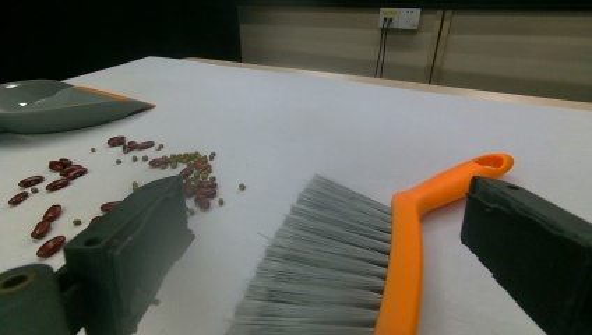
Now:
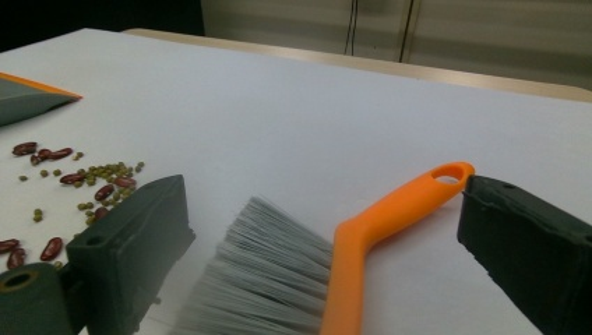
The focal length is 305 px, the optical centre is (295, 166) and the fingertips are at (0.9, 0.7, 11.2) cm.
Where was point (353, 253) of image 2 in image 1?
[411, 215]
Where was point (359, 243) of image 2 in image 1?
[415, 208]
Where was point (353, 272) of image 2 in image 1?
[412, 232]
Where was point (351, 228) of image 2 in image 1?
[407, 196]
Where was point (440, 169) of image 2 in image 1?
[482, 158]
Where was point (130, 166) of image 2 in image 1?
[204, 155]
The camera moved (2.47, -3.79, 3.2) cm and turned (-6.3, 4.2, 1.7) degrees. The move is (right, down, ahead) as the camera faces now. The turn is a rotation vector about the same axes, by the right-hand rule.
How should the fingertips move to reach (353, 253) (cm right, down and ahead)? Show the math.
Same point in image 1: (411, 215)
Lens distortion: small
Corrected for the turn = (411, 215) rotated by (6.3, -4.2, -1.7) degrees = (386, 177)
Disparity in y = 177 - 253 = -76 px
Pixels from centre = 177 - 166 = 11 px
Depth = (focal length × move down - pixels from centre × move ahead) / disparity = (305 × (-3.79) - 11 × 3.2) / (-76) = (-1155.95 - 35.2) / (-76) = -1191.15 / (-76) = 15.7 cm
Right of the camera = (x - centre x) × depth / focal length = (353 - 295) × 15.7 / 305 = 3.0 cm
Down from the camera = (y - centre y) × depth / focal length = (253 - 166) × 15.7 / 305 = 4.5 cm
Offset = (right, down, depth) - fingertips = (3.0, 4.5, 15.7) - (0.9, 0.7, 11.2) = (2.1, 3.8, 4.5) cm
Between the fingers? no
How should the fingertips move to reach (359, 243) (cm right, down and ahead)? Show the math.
Same point in image 1: (415, 208)
Lens distortion: small
Corrected for the turn = (415, 208) rotated by (6.3, -4.2, -1.7) degrees = (390, 170)
Disparity in y = 170 - 243 = -73 px
Pixels from centre = 170 - 166 = 4 px
Depth = (focal length × move down - pixels from centre × move ahead) / disparity = (305 × (-3.79) - 4 × 3.2) / (-73) = (-1155.95 - 12.8) / (-73) = -1168.75 / (-73) = 16.0 cm
Right of the camera = (x - centre x) × depth / focal length = (359 - 295) × 16.0 / 305 = 3.4 cm
Down from the camera = (y - centre y) × depth / focal length = (243 - 166) × 16.0 / 305 = 4.0 cm
Offset = (right, down, depth) - fingertips = (3.4, 4.0, 16.0) - (0.9, 0.7, 11.2) = (2.5, 3.3, 4.8) cm
Between the fingers? no
